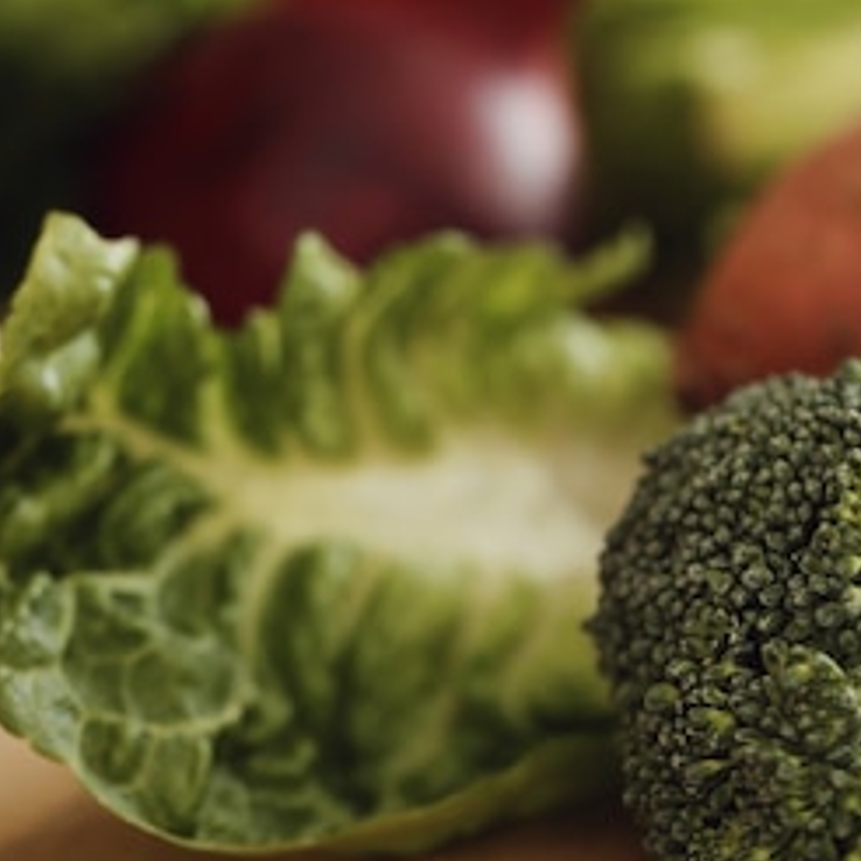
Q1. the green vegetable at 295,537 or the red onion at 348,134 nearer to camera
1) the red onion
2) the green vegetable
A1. 2) the green vegetable

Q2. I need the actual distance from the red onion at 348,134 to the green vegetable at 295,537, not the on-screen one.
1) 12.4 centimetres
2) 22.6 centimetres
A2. 1) 12.4 centimetres

